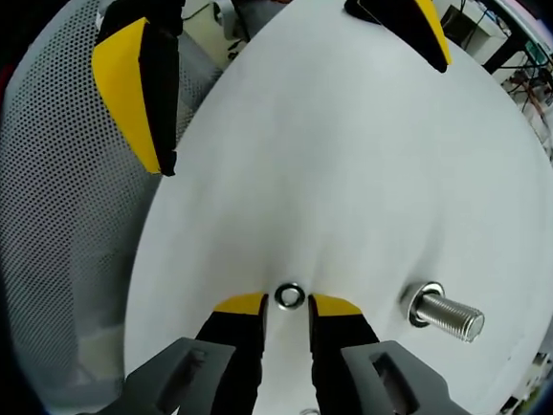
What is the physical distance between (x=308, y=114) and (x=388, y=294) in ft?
0.469

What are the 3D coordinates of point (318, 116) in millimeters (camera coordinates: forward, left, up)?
(137, -31, 67)

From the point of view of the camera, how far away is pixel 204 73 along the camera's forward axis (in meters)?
0.138

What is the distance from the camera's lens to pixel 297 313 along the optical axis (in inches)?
4.77

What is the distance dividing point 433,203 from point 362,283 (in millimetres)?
86

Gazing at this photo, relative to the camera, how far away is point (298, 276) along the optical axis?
12.4 cm

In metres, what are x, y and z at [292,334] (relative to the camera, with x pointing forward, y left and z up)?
(0.119, -0.010, -0.086)

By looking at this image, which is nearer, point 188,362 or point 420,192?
point 188,362

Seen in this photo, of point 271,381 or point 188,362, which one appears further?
point 271,381

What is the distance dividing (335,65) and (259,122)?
3.61 inches

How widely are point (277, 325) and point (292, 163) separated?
11.0 centimetres

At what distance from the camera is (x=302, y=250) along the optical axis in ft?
0.414

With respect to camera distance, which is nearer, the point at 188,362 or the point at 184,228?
the point at 188,362

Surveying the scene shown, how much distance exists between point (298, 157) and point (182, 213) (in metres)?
0.090

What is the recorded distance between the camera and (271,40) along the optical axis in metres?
0.152

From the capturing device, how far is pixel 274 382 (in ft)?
0.373

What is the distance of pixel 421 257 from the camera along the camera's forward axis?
12.0cm

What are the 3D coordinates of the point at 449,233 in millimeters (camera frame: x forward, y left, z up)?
(121, -141, -22)

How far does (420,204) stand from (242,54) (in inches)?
7.90

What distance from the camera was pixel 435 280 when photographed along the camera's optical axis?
0.117 meters

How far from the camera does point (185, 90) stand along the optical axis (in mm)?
138
